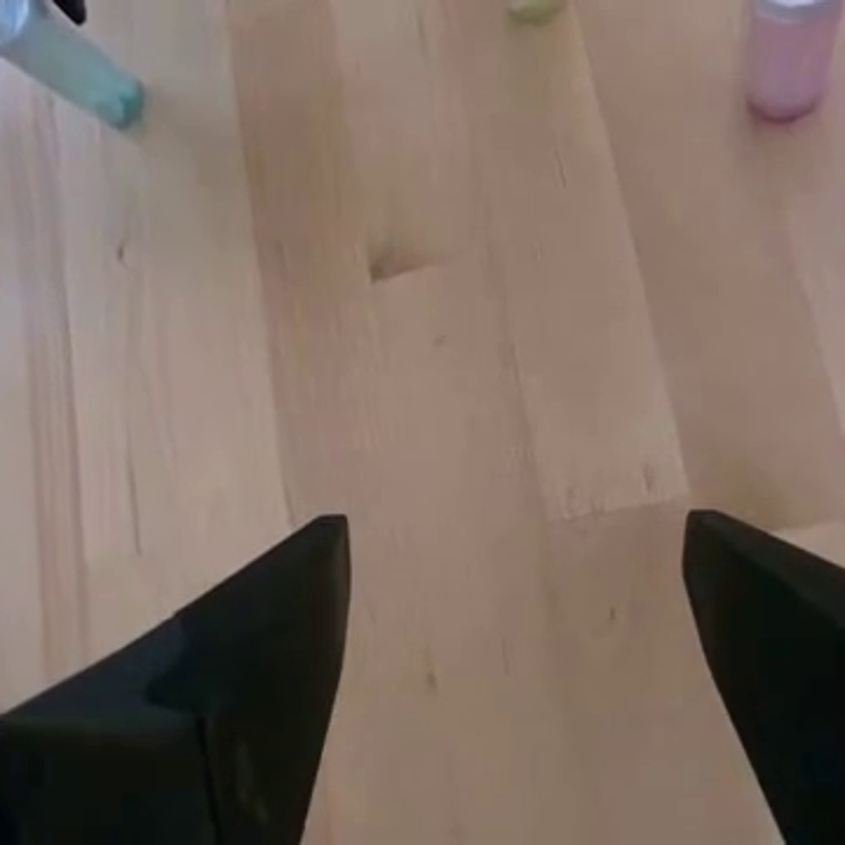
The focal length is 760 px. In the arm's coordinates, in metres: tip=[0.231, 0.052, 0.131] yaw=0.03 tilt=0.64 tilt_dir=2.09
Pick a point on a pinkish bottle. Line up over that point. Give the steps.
Pinkish bottle: at (794, 62)
Going straight down, the gripper lands at: (633, 562)
Offset right in the picture ≈ 0.056 m
Offset up in the picture ≈ 0.139 m
Picture right, in the arm's axes = (cos(yaw), sin(yaw)) = (cos(0.03), sin(0.03)) = (1.000, 0.030)
Picture up, in the arm's axes = (-sin(yaw), cos(yaw)) = (-0.030, 1.000)
Move = offset right × picture right + offset up × picture up = 0.056 × (1.000, 0.030) + 0.139 × (-0.030, 1.000) = (0.052, 0.141) m
New position = tip + move = (0.231, 0.052) + (0.052, 0.141) = (0.283, 0.193) m
Length of the move = √(0.052² + 0.141²) = 0.150 m
Lined up to begin with (within 0.02 m)? 0.150 ≥ 0.02, so no
